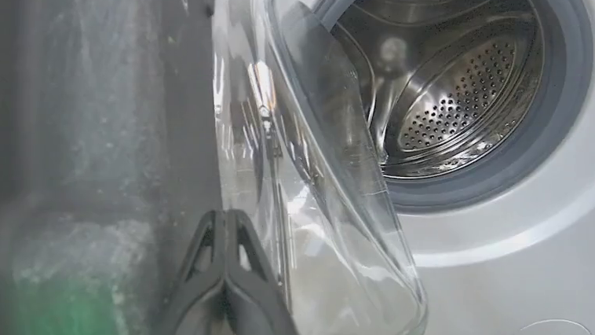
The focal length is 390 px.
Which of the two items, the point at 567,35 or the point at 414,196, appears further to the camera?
the point at 414,196

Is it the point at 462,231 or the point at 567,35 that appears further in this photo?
the point at 462,231

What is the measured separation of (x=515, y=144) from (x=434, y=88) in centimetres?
35.3

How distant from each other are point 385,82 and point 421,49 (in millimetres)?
92

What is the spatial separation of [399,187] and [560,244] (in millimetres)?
212

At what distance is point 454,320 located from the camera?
60.8 centimetres

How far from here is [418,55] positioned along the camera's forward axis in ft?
2.762

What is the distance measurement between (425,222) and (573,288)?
0.709 ft

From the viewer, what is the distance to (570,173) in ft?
1.709

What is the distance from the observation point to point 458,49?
2.684 feet

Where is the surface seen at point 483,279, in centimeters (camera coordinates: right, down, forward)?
(26.0, 16.0, 57.3)

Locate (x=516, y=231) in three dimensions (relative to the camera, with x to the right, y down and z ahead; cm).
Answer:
(29.1, 8.8, 55.6)

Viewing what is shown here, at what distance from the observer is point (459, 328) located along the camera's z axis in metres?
0.612

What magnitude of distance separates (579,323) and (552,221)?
0.175 meters

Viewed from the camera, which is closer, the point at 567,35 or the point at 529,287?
the point at 567,35

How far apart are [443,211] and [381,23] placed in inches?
17.29

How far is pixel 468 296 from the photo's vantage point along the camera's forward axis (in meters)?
0.587

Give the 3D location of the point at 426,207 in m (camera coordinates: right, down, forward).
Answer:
(0.176, 0.058, 0.563)

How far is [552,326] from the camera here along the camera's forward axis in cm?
59.1

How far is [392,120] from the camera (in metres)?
0.891

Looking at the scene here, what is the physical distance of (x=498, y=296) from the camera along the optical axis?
0.581 meters
